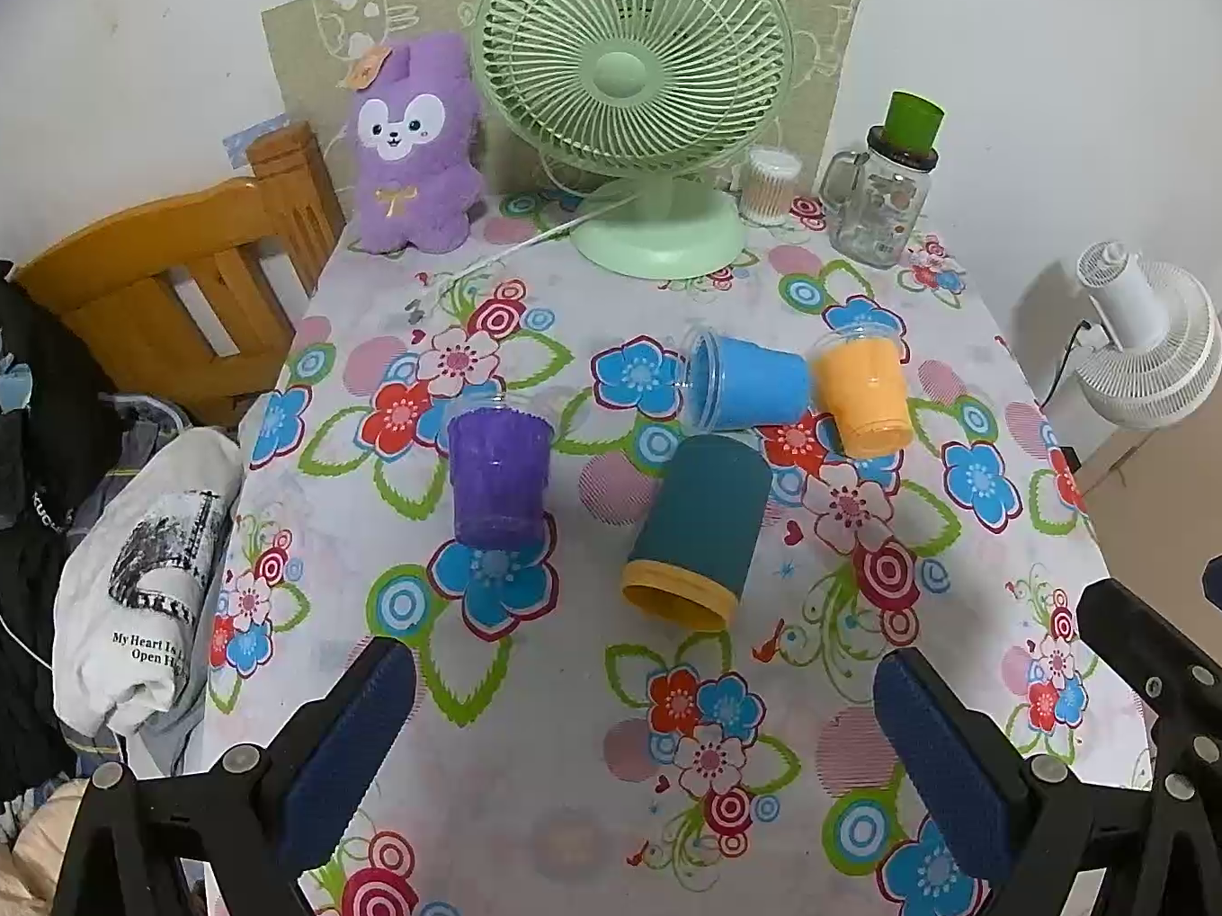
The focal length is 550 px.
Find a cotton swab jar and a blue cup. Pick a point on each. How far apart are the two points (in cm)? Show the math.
Cotton swab jar: pixel (771, 184), depth ~ 49.9 cm
Blue cup: pixel (747, 384), depth ~ 35.4 cm
Difference in the image plane ~ 25.1 cm
Depth difference = 49.9 - 35.4 = 14.5 cm
Straight-line distance = sqrt(difference in the image plane**2 + depth difference**2) = sqrt(25.1**2 + 14.5**2) = 29.0 cm
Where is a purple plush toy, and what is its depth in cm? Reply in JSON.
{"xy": [416, 145], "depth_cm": 40.8}
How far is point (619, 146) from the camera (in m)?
0.34
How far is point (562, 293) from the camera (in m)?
0.47
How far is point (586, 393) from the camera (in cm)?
41.4
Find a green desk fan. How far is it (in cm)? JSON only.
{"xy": [636, 92], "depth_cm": 29.1}
